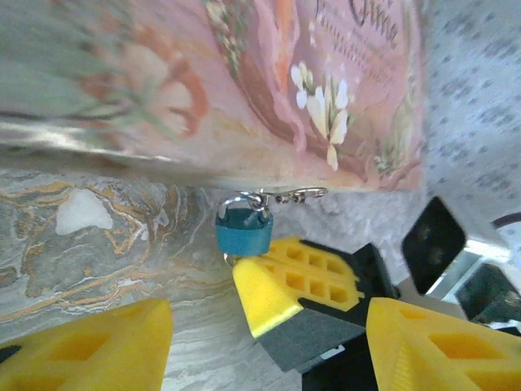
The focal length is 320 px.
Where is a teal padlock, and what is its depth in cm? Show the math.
Location: (245, 227)
Opposite edges: (216, 224), (272, 224)
Size in the image = 272 - 216 = 56 px
Actual size ~ 2.5 cm
Depth = focal length * actual size / size in the image = 320 * 2.5 / 56 = 14.3 cm
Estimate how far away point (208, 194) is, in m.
0.177
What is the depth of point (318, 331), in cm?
15.5
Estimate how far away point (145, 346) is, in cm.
7.6
